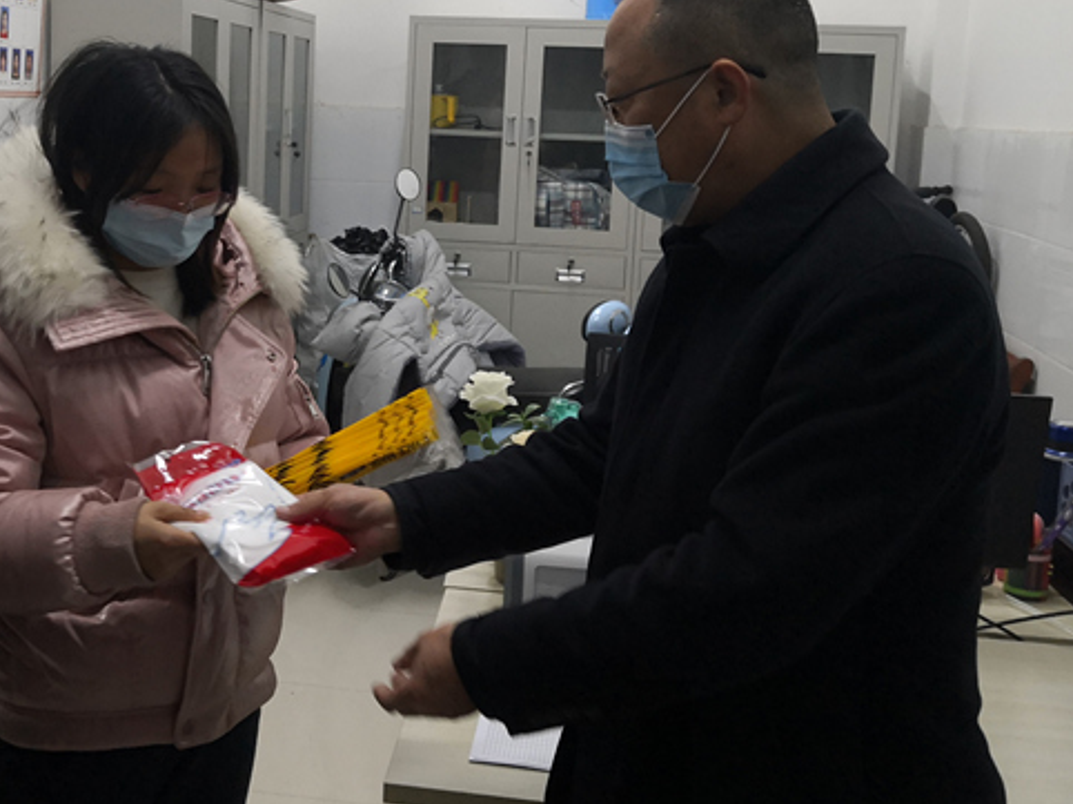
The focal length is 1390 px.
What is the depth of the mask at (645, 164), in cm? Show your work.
Edges: (613, 186), (728, 129)
Actual size ≈ 11.5 cm
Size in the image = √((728 - 613)² + (186 - 129)²) = 128 px
Depth = focal length × actual size / size in the image = 1390 × 11.5 / 128 = 124.9 cm
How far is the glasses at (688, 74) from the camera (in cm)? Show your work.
Edges: (601, 111), (762, 67)
Actual size ≈ 15.2 cm
Size in the image = √((762 - 601)² + (111 - 67)²) = 167 px
Depth = focal length × actual size / size in the image = 1390 × 15.2 / 167 = 126.5 cm
